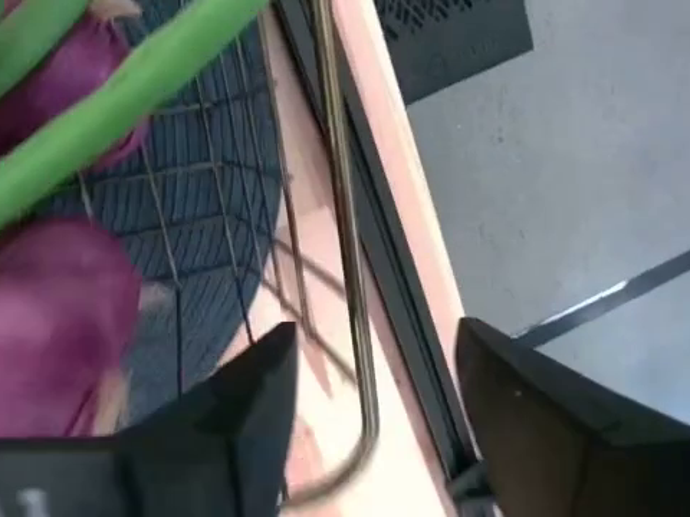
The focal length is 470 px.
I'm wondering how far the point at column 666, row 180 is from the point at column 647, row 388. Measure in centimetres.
69.4
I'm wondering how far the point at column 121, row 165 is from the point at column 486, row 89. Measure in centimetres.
107.3
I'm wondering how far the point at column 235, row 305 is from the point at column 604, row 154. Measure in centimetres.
130.5
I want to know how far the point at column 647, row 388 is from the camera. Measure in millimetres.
1568
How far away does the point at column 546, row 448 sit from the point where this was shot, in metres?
0.069
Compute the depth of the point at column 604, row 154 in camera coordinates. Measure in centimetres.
126.5
